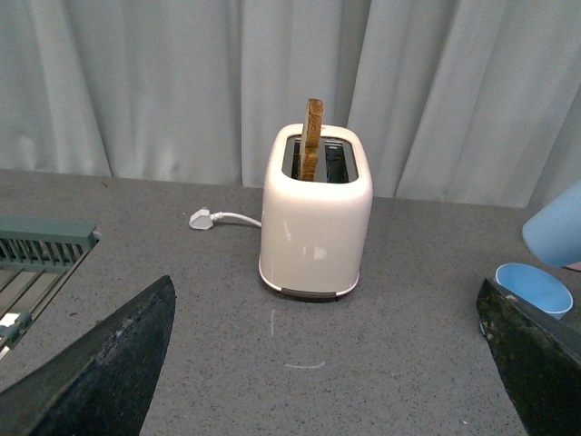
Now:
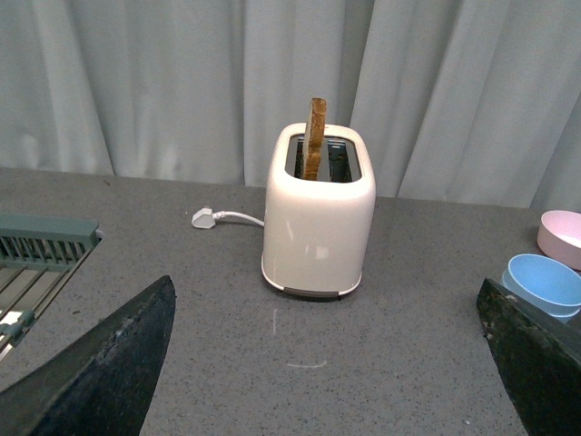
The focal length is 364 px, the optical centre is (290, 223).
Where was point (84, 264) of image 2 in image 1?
[82, 266]
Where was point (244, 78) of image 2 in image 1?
[241, 79]
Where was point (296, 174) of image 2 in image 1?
[293, 175]
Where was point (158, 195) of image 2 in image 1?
[156, 196]
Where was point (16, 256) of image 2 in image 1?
[14, 258]
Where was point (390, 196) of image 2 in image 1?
[388, 196]
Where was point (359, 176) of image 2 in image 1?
[356, 177]
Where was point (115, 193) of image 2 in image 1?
[113, 195]
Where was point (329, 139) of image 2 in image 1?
[326, 140]
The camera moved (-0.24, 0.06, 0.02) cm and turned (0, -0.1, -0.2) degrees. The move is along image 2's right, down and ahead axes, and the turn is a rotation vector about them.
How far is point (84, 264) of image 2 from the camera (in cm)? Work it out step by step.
Match in image 1: (82, 266)
Lens distortion: small
Corrected for the turn = (82, 266) rotated by (0, 0.1, 0.2) degrees = (83, 265)
Shift in x = 83 - 84 = -1 px, too small to triangulate
Depth ≈ 51.7 cm
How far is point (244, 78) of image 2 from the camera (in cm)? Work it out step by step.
Match in image 1: (241, 79)
Lens distortion: small
Corrected for the turn = (241, 79) rotated by (0, 0.1, 0.2) degrees = (242, 79)
Shift in x = 242 - 244 = -2 px, too small to triangulate
Depth ≈ 61.1 cm
